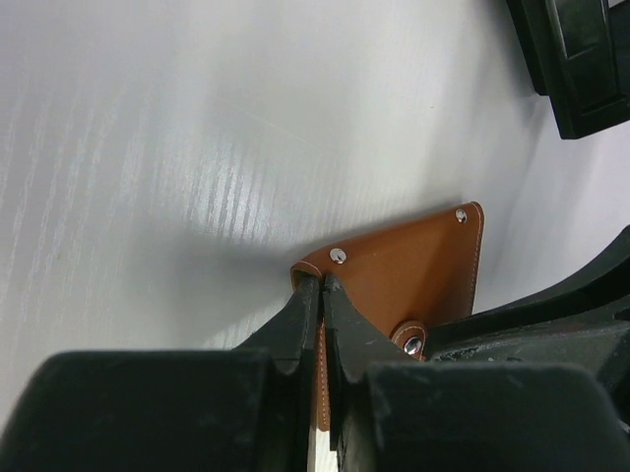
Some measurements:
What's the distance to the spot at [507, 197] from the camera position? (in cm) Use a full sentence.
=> The spot at [507, 197] has a depth from the camera of 22.6 cm.
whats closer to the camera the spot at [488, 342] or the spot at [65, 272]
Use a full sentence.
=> Comparing the spot at [488, 342] and the spot at [65, 272], the smaller distance from the camera belongs to the spot at [65, 272].
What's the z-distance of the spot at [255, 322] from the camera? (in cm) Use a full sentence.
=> The z-distance from the camera to the spot at [255, 322] is 14.7 cm.
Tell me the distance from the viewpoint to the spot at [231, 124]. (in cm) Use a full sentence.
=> Seen from the camera, the spot at [231, 124] lies at a depth of 12.4 cm.
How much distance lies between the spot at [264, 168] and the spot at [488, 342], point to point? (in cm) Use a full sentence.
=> Measured point to point, the spot at [264, 168] and the spot at [488, 342] are 11.7 cm apart.
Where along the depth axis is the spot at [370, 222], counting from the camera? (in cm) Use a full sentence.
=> From the lens, the spot at [370, 222] is about 16.8 cm away.
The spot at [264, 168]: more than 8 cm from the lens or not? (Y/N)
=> Y.
